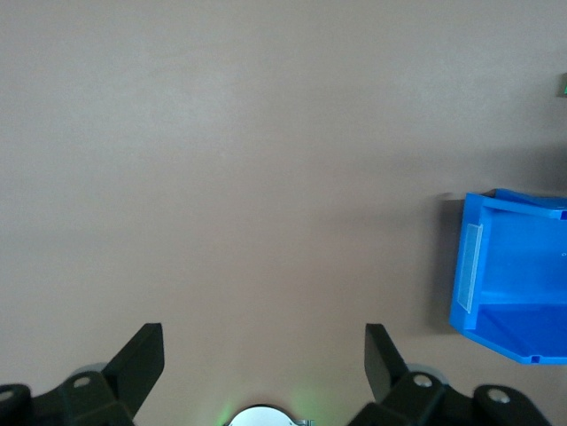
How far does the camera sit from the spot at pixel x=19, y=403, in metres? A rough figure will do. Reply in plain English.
Roughly 0.10m from the viewpoint.
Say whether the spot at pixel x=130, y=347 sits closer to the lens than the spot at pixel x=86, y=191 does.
Yes.
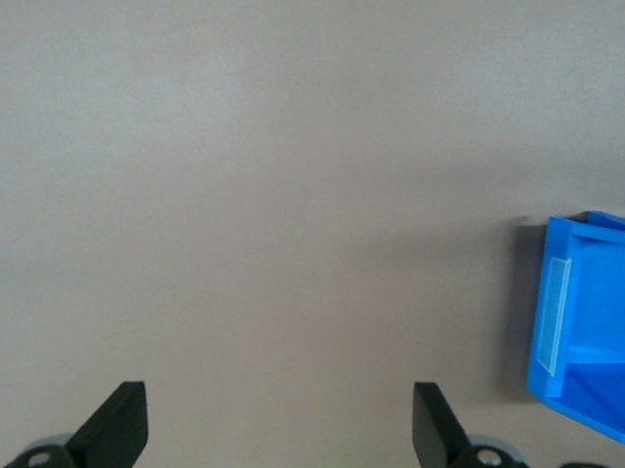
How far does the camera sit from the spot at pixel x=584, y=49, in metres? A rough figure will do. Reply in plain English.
Roughly 0.54m from the viewpoint.
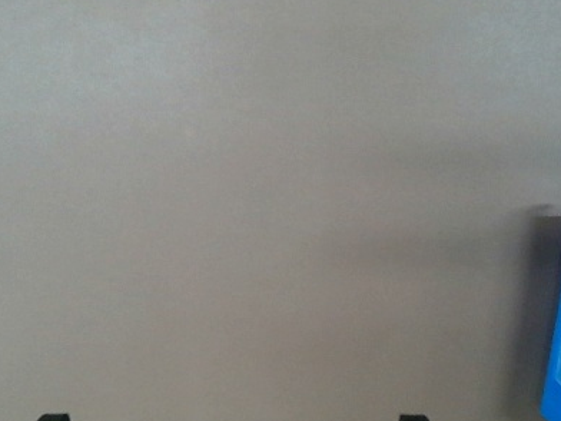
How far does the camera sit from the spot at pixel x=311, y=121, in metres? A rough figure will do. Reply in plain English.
Roughly 0.58m from the viewpoint.
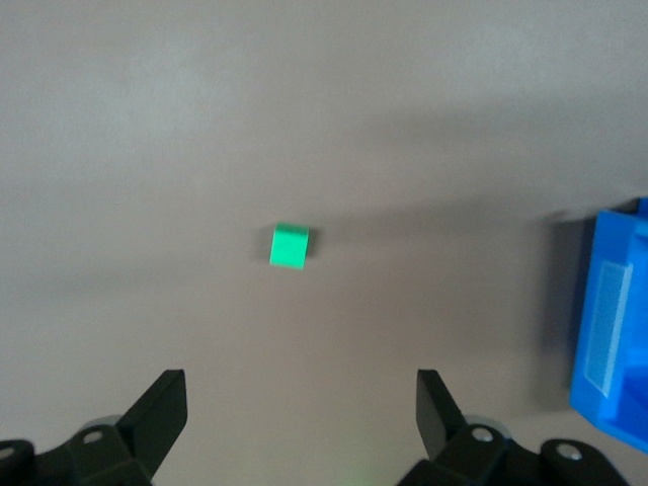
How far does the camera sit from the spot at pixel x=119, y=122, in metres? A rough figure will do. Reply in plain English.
Roughly 0.37m from the viewpoint.
